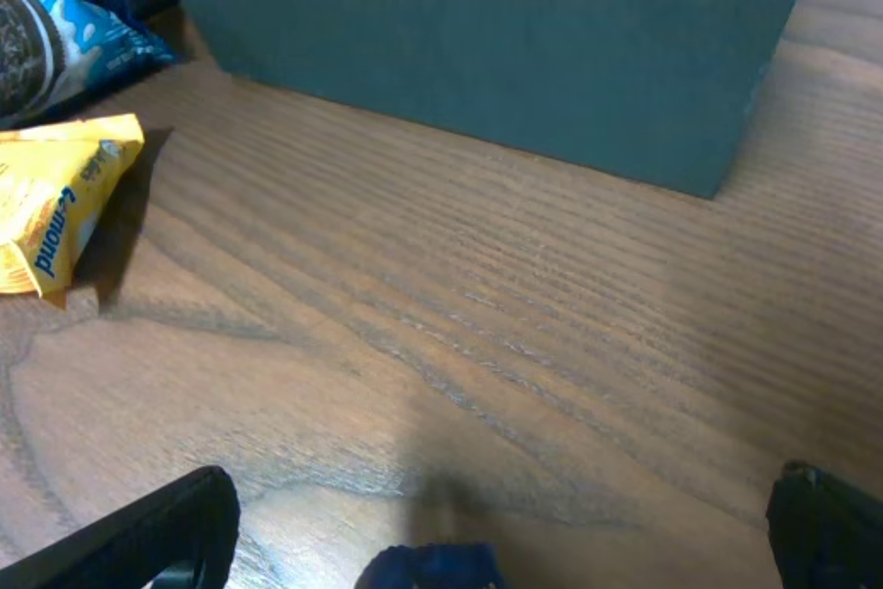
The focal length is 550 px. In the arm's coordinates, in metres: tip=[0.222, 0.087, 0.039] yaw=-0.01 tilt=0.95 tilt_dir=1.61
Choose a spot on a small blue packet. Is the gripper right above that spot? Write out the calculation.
Small blue packet: at (432, 577)
Spot straight below the gripper: (512, 542)
Gap right in the picture ≈ -0.016 m
Gap up in the picture ≈ -0.009 m
Picture right, in the arm's axes = (cos(yaw), sin(yaw)) = (cos(-0.01), sin(-0.01)) = (1.000, -0.010)
Picture up, in the arm's axes = (-sin(yaw), cos(yaw)) = (0.010, 1.000)
Move = gap right × picture right + gap up × picture up = -0.016 × (1.000, -0.010) + (-0.009) × (0.010, 1.000) = (-0.016, -0.009) m
New position = tip + move = (0.222, 0.087) + (-0.016, -0.009) = (0.206, 0.078) m
Length of the move = √((-0.016)² + (-0.009)²) = 0.018 m
Lined up (within 0.02 m)? 0.018 < 0.02, so yes
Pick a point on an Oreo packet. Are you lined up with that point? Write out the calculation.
Oreo packet: at (48, 50)
Spot straight below the gripper: (512, 542)
Gap right in the picture ≈ -0.168 m
Gap up in the picture ≈ 0.164 m
Picture right, in the arm's axes = (cos(yaw), sin(yaw)) = (cos(-0.01), sin(-0.01)) = (1.000, -0.010)
Picture up, in the arm's axes = (-sin(yaw), cos(yaw)) = (0.010, 1.000)
Move = gap right × picture right + gap up × picture up = -0.168 × (1.000, -0.010) + 0.164 × (0.010, 1.000) = (-0.166, 0.166) m
New position = tip + move = (0.222, 0.087) + (-0.166, 0.166) = (0.056, 0.253) m
Length of the move = √((-0.166)² + 0.166²) = 0.235 m
Lined up (within 0.02 m)? 0.235 ≥ 0.02, so no
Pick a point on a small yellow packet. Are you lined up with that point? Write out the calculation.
Small yellow packet: at (39, 172)
Spot straight below the gripper: (512, 542)
Gap right in the picture ≈ -0.150 m
Gap up in the picture ≈ 0.107 m
Picture right, in the arm's axes = (cos(yaw), sin(yaw)) = (cos(-0.01), sin(-0.01)) = (1.000, -0.010)
Picture up, in the arm's axes = (-sin(yaw), cos(yaw)) = (0.010, 1.000)
Move = gap right × picture right + gap up × picture up = -0.150 × (1.000, -0.010) + 0.107 × (0.010, 1.000) = (-0.149, 0.108) m
New position = tip + move = (0.222, 0.087) + (-0.149, 0.108) = (0.073, 0.195) m
Length of the move = √((-0.149)² + 0.108²) = 0.184 m
Lined up (within 0.02 m)? 0.184 ≥ 0.02, so no
